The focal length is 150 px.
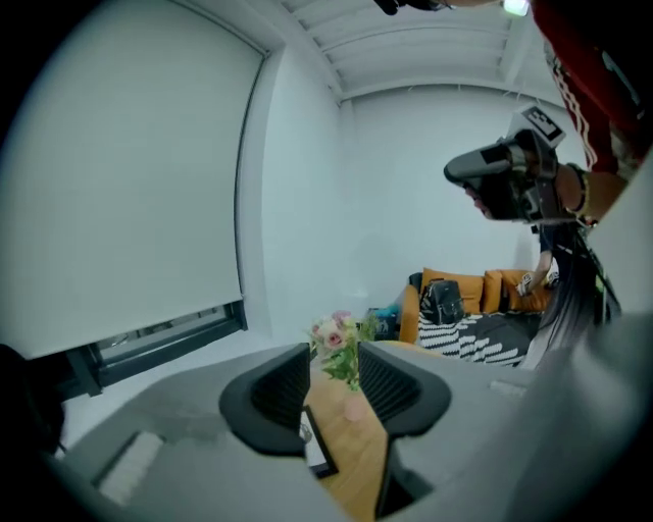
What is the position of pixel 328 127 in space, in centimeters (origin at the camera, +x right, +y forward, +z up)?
(-1.5, 116.6, 124.5)

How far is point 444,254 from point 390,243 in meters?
0.501

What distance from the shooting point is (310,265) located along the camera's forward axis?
106.3cm

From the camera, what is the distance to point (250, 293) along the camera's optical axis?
814mm

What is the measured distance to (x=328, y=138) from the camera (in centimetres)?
118.5

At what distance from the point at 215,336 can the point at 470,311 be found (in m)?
1.710

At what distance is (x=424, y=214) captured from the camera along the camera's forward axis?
48.02 inches

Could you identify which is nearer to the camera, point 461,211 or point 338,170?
point 461,211

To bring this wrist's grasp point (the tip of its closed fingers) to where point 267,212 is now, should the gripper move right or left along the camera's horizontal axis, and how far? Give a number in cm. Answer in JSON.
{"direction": "left", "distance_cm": 31.7}

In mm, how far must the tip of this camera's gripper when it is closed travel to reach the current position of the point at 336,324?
166

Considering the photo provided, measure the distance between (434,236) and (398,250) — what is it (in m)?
0.347

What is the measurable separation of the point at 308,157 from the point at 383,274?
118.9cm

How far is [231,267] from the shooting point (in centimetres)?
76.5

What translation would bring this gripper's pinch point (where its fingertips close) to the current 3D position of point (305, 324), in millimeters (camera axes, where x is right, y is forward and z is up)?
(-176, 921, -388)

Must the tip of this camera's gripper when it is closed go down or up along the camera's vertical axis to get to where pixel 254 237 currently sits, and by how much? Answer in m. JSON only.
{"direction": "up", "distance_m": 0.181}

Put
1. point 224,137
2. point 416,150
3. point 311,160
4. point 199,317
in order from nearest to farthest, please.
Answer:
1. point 224,137
2. point 199,317
3. point 311,160
4. point 416,150

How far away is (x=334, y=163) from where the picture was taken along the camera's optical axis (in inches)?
51.14

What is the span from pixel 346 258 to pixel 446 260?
94.8cm

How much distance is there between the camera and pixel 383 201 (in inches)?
53.93

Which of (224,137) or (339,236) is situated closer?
(224,137)

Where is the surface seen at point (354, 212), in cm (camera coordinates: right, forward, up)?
(25.1, 150.3, 49.8)

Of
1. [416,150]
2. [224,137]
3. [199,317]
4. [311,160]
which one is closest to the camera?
[224,137]

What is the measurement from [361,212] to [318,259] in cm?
69.5

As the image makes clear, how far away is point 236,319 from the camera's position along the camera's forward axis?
89.8cm

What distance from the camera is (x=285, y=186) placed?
2.657 feet

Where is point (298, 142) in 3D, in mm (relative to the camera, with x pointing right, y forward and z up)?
(-206, 862, 794)

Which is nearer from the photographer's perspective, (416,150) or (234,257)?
(234,257)
